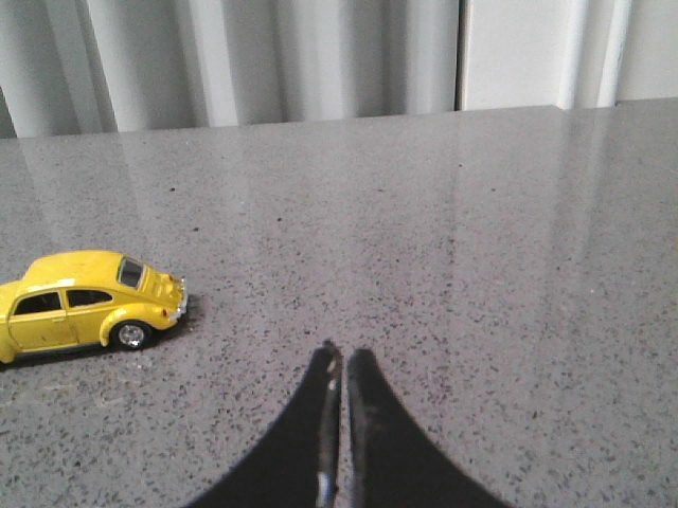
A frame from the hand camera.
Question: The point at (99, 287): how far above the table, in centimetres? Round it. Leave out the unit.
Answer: 3

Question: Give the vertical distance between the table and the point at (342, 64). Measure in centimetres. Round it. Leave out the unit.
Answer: 6

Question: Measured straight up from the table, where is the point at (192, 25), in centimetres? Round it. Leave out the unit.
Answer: 12

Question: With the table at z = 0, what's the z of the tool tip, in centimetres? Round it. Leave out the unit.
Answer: 8

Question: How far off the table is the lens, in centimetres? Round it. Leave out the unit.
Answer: 16

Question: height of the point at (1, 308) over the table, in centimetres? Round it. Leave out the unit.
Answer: 3

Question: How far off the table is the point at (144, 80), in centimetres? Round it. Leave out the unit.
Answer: 6

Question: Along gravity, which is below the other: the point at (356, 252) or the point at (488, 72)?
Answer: point at (356, 252)

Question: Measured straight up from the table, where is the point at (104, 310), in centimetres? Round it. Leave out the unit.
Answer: 2

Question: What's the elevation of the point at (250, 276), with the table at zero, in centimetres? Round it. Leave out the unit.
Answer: 0

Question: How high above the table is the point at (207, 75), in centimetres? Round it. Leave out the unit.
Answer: 6

